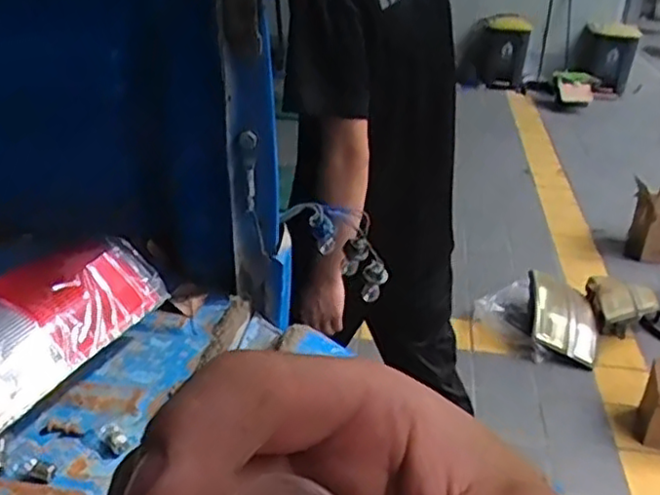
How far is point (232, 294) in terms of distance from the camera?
83.9 cm

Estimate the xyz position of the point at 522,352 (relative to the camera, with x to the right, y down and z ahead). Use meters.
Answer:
(0.662, 0.361, 2.330)

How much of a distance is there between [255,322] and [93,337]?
0.224 metres

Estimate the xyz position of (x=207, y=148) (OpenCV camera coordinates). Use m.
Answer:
(-0.139, -0.112, 0.776)

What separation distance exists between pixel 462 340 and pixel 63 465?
6.433 feet

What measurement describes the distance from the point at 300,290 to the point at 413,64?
0.468 meters

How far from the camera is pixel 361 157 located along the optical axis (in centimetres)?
112.8

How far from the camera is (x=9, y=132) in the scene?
90.5cm

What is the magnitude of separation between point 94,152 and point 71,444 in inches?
16.00

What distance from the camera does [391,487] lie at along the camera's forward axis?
0.483ft

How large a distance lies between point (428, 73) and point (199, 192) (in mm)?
633

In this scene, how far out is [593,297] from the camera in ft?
7.848

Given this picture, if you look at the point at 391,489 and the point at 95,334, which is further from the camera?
the point at 95,334

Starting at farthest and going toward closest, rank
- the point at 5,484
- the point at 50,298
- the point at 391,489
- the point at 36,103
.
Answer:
the point at 36,103
the point at 50,298
the point at 5,484
the point at 391,489

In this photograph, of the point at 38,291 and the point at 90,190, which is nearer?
the point at 38,291

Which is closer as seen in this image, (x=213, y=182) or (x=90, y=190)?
(x=213, y=182)

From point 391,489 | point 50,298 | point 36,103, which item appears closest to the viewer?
point 391,489

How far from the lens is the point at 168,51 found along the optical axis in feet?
2.513

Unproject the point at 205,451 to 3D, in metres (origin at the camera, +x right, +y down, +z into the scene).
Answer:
(-0.017, 0.028, 0.093)

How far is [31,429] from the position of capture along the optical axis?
24.98 inches

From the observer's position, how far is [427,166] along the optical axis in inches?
53.21

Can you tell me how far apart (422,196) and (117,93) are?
2.287 ft

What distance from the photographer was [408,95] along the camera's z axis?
50.30 inches
